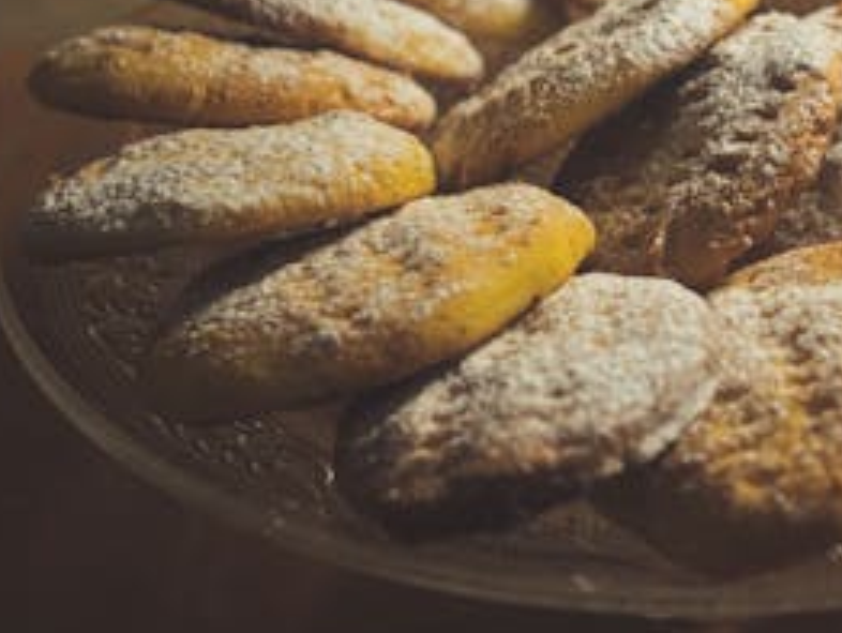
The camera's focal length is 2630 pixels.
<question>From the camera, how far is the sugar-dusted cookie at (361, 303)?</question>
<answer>507 millimeters.</answer>
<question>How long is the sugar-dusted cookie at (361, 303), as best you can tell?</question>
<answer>91 millimeters.</answer>
